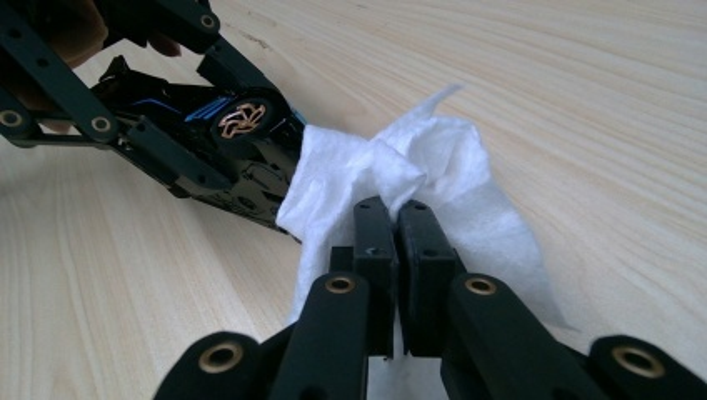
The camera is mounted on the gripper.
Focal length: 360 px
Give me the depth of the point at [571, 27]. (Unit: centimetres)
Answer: 21.0 centimetres
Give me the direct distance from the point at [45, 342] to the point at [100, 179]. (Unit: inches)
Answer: 4.3 inches
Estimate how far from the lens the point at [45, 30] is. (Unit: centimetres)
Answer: 15.1 centimetres
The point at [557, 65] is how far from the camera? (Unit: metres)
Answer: 0.193 metres
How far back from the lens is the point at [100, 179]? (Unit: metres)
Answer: 0.236 metres
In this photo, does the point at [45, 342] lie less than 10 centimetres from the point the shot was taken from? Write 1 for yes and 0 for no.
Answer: 0
